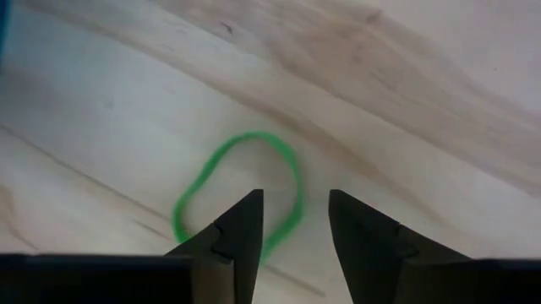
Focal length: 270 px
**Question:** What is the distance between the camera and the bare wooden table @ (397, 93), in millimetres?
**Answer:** 100 millimetres

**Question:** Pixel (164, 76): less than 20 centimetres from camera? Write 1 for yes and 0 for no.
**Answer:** 1

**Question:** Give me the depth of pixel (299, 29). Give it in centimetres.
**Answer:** 9.9 centimetres

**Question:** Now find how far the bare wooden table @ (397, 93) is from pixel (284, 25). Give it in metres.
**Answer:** 0.048 metres

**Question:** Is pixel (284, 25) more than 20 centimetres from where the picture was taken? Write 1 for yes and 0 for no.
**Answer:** 0

